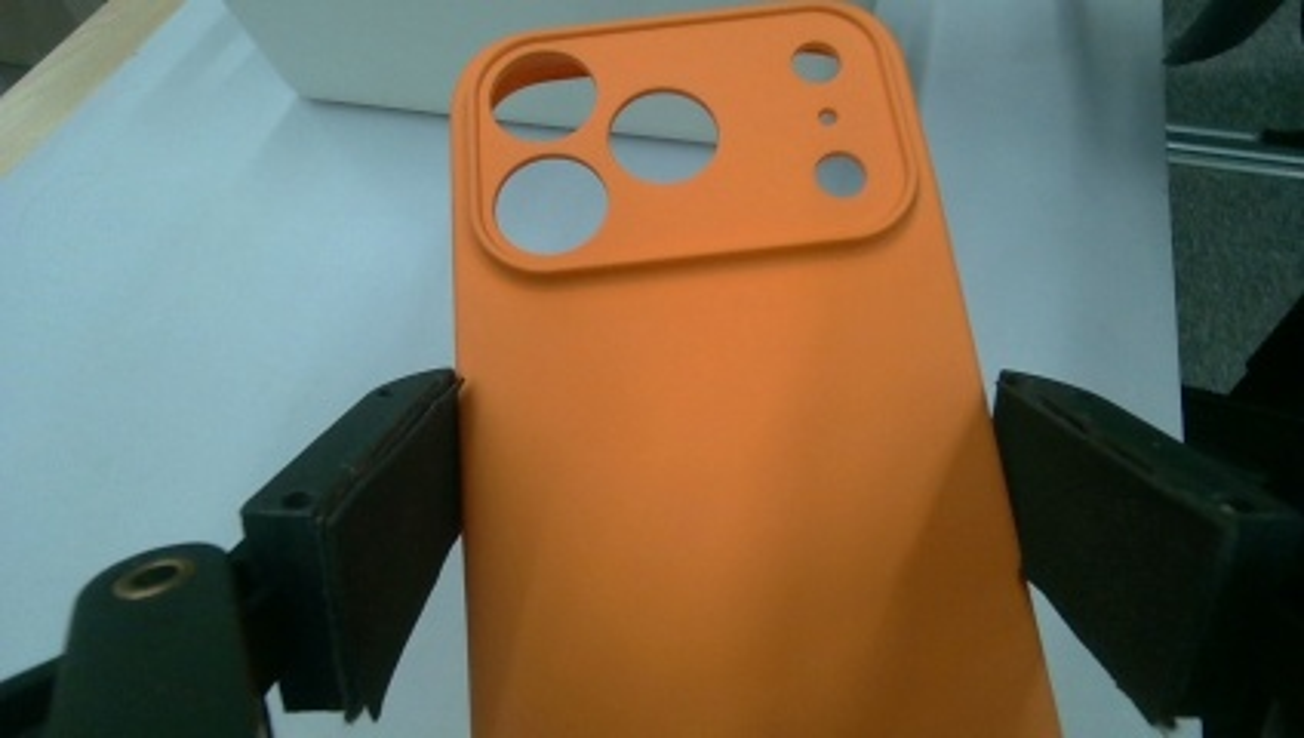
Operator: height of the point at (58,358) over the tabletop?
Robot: Its height is 0.000 m.
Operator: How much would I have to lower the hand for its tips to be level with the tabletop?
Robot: I'd estimate 0.098 m.
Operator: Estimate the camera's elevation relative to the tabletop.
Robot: The camera is at 0.201 m.
